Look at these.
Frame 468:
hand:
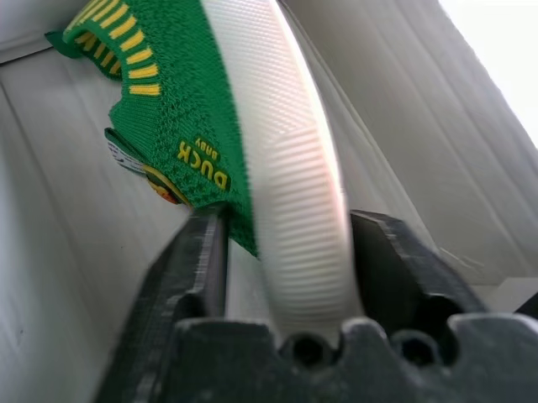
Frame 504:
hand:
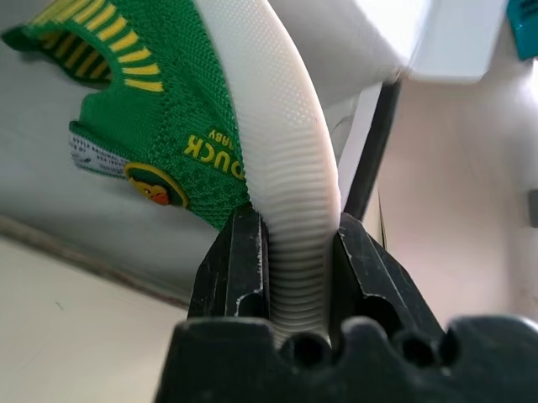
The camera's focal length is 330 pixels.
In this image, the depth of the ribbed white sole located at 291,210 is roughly 0.077 meters.
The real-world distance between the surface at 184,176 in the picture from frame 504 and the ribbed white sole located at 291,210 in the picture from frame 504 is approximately 0.043 meters.
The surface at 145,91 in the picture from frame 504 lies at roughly 0.106 meters from the camera.
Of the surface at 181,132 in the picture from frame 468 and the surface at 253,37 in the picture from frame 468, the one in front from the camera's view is the surface at 253,37 in the picture from frame 468.
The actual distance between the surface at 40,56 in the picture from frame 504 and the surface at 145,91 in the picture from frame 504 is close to 0.047 meters.
